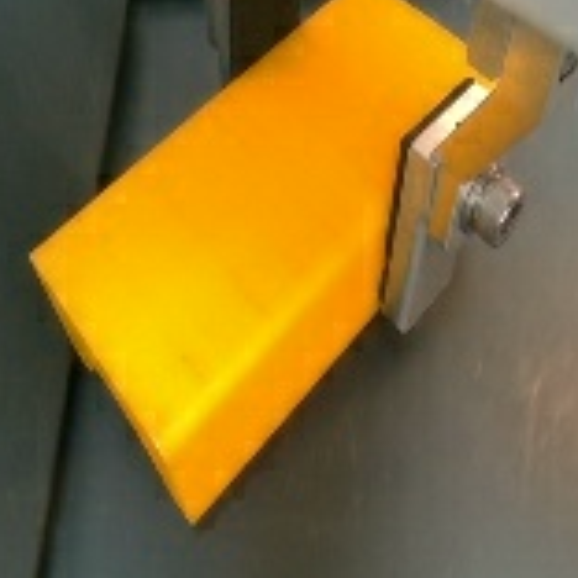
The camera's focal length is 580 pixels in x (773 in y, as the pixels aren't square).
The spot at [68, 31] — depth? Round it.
18cm
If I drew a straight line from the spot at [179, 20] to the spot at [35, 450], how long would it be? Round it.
14cm
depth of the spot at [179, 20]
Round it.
22cm
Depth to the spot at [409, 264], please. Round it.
12cm
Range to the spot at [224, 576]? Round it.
12cm
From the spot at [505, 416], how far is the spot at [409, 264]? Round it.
4cm
